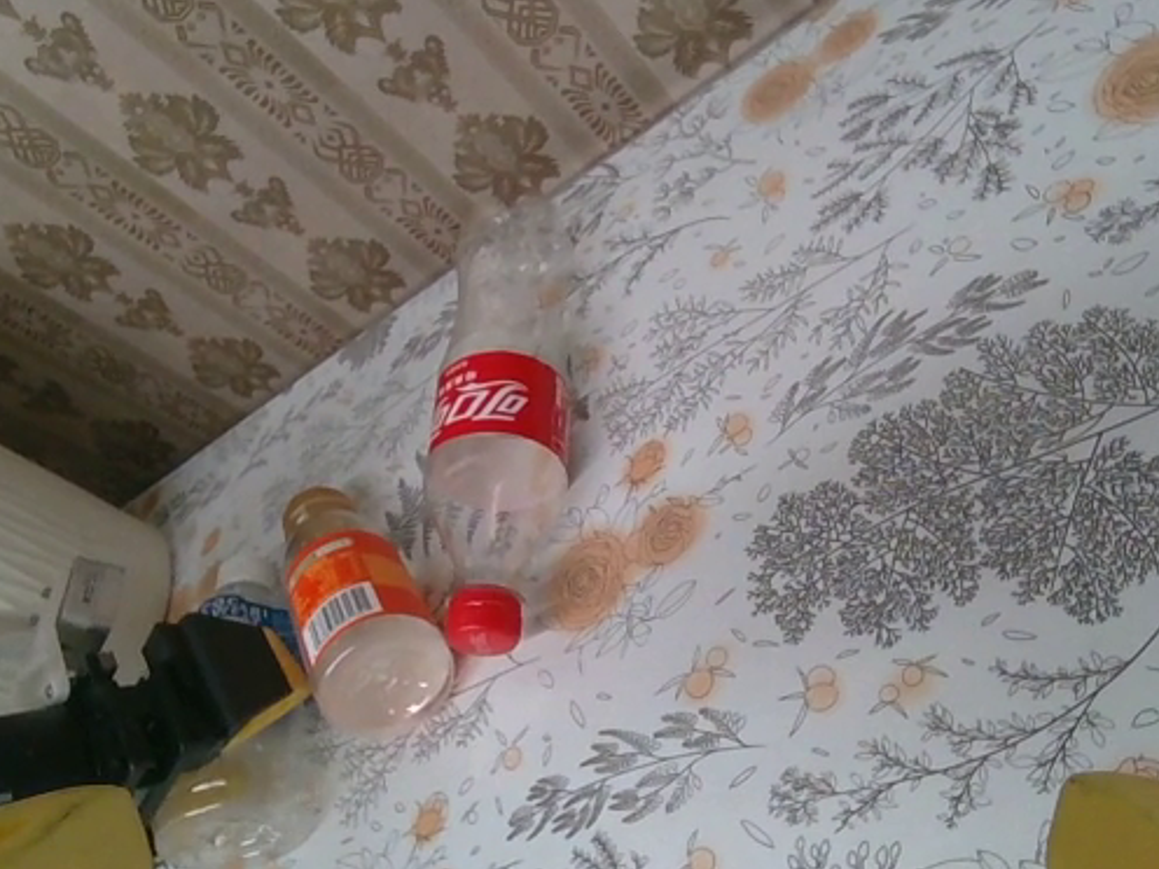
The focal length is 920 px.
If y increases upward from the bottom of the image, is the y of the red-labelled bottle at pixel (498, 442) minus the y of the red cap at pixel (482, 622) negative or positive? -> positive
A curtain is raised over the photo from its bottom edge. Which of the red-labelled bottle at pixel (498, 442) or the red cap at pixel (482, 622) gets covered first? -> the red cap
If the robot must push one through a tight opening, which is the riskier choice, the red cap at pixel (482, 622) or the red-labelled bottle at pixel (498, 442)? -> the red-labelled bottle
